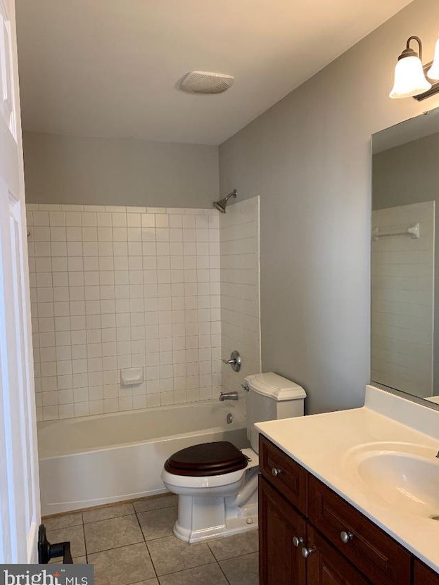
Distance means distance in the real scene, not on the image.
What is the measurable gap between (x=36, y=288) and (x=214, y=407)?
5.39 feet

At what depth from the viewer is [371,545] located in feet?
3.65

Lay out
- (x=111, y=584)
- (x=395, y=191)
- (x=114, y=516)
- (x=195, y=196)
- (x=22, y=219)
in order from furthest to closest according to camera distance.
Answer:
(x=195, y=196) > (x=114, y=516) > (x=111, y=584) > (x=395, y=191) > (x=22, y=219)

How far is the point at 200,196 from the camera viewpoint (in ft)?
12.0

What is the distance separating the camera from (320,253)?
2.28m

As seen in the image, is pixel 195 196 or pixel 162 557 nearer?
pixel 162 557

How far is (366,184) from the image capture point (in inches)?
76.4

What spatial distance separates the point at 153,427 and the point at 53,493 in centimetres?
89

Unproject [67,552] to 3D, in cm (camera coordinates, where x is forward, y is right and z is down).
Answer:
(82, -28, 48)

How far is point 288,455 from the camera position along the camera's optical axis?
1529mm

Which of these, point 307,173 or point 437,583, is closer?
point 437,583

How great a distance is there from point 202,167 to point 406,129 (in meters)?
2.14

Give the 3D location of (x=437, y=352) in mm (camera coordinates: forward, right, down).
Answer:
(1627, 795, 218)

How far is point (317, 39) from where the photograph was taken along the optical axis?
1935mm

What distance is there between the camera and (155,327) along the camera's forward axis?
3.58 meters

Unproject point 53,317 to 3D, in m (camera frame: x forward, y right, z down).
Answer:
(3.29, -1.22, 0.19)

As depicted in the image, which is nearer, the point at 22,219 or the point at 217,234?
the point at 22,219

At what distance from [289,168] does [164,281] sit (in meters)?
1.46

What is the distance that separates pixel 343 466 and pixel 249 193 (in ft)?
6.96

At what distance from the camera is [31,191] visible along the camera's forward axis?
10.5 ft

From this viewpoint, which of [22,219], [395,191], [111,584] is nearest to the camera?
[22,219]

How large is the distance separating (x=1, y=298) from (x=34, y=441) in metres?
0.45

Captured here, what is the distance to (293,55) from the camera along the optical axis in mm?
2074
